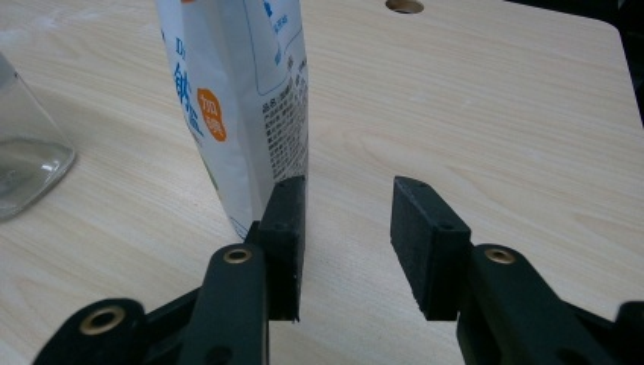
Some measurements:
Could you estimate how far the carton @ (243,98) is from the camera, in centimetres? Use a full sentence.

From where the picture was taken, the carton @ (243,98) is about 9.2 cm away.

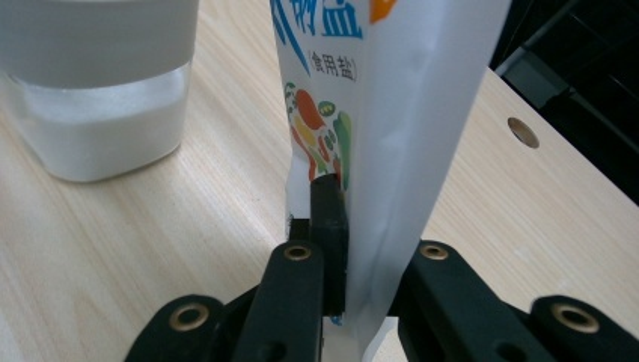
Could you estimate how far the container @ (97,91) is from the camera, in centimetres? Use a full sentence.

From where the picture was taken, the container @ (97,91) is about 12.2 cm away.

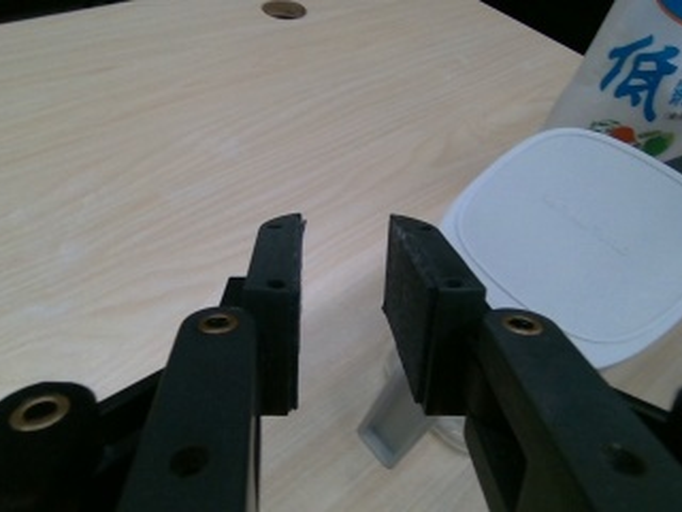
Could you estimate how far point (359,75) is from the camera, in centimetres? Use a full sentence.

From where the picture was taken, point (359,75) is about 43.8 cm away.

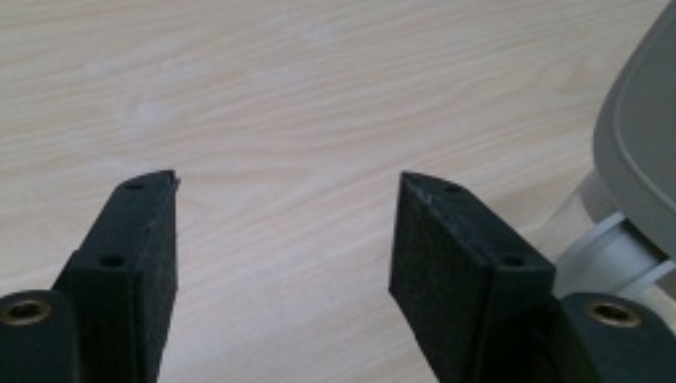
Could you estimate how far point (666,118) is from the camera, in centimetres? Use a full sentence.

From where the picture was taken, point (666,118) is about 17.2 cm away.

